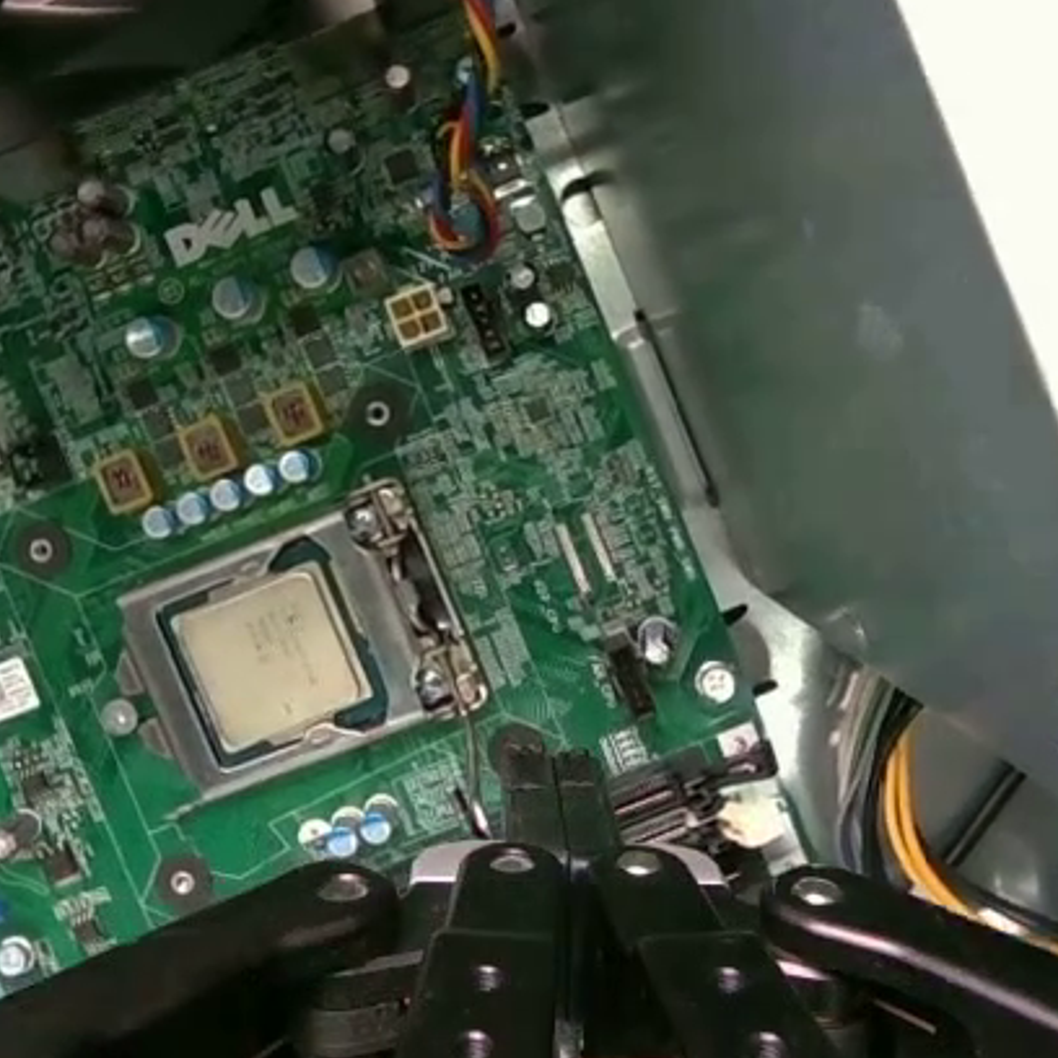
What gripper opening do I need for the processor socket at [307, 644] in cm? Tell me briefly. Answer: 4.6cm, roughly.
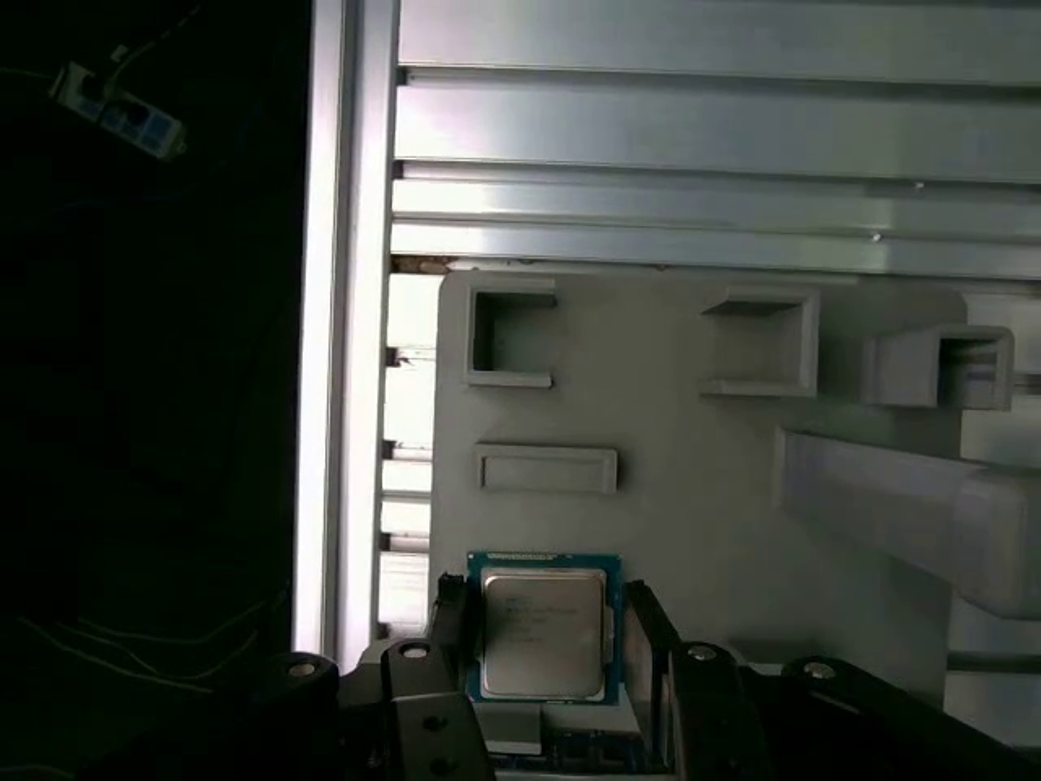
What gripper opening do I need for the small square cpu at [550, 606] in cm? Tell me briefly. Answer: 3.2cm, roughly.
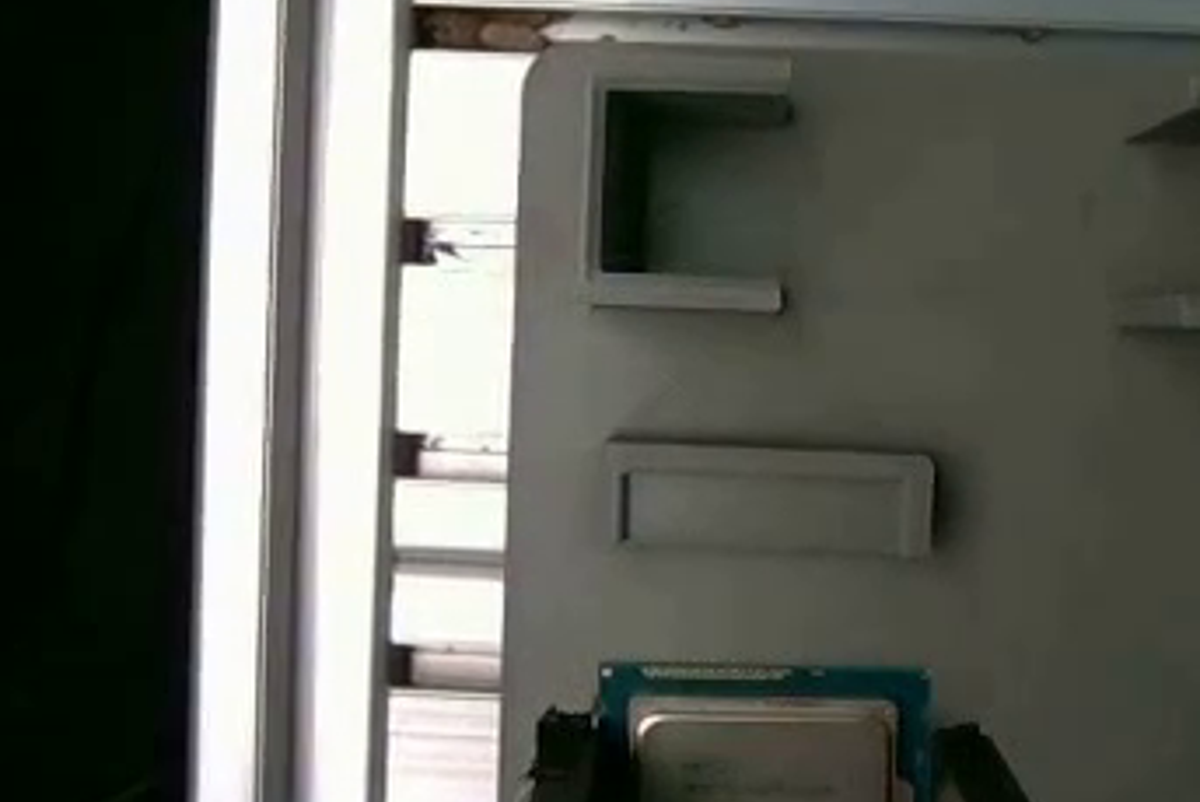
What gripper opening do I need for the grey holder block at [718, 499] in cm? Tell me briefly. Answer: 1.8cm, roughly.
